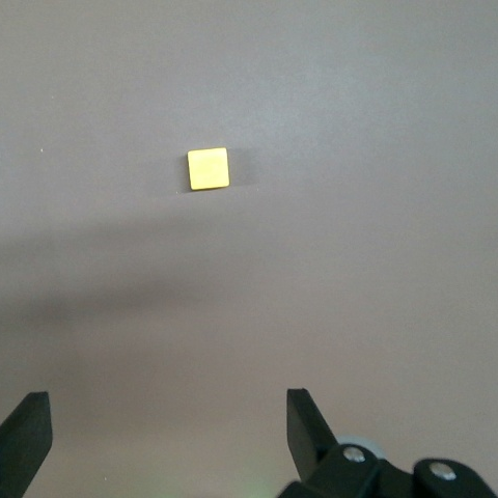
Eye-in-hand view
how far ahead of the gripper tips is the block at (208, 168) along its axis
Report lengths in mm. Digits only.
380

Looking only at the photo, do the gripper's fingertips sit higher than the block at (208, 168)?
no

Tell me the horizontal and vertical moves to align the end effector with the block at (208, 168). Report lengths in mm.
right by 31 / up by 124

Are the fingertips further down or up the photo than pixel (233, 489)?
up

